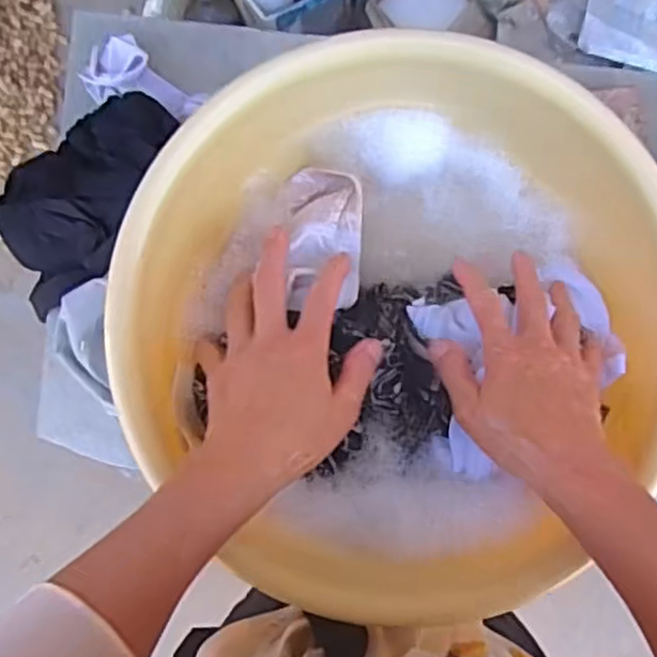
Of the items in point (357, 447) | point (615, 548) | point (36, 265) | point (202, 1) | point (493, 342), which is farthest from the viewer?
point (202, 1)

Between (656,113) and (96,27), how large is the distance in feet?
2.60

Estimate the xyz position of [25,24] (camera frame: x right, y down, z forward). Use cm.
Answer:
(-55.5, -56.4, 139.9)

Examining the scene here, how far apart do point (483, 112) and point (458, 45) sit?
0.263ft

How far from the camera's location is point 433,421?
49.7 centimetres

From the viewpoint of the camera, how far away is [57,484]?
1399 mm

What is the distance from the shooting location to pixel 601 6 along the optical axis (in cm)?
133.9

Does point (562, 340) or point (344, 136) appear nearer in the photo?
point (562, 340)

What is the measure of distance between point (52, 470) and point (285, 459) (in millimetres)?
1112

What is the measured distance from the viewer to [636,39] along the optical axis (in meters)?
1.34

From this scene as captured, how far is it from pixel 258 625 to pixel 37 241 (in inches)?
24.29

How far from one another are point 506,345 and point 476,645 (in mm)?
206

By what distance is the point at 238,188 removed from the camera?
526mm

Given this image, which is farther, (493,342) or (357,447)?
(357,447)

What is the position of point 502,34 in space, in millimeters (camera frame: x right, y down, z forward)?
(274, -459, 1095)

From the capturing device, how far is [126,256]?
46.0 centimetres

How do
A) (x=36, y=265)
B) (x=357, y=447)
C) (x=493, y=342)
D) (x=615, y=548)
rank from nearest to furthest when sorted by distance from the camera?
(x=615, y=548) < (x=493, y=342) < (x=357, y=447) < (x=36, y=265)

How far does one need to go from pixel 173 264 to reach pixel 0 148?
1067mm

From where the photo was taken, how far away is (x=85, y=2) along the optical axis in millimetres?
1444

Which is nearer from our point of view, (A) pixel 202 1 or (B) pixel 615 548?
(B) pixel 615 548

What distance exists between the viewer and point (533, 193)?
0.54m

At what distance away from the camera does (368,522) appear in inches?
19.29

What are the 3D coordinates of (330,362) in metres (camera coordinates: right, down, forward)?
(0.002, 0.022, 0.472)
